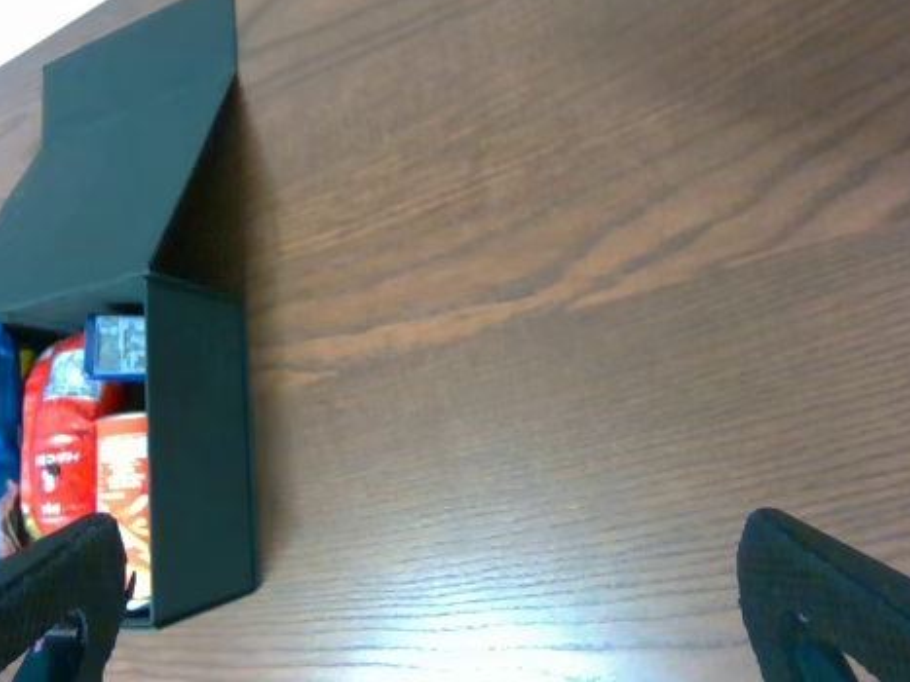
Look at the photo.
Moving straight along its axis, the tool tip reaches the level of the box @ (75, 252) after 293 millimetres.
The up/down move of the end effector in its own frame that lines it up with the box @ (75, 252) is 45 millimetres down.
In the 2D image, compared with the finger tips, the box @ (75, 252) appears higher.
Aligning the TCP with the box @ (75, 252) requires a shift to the left.
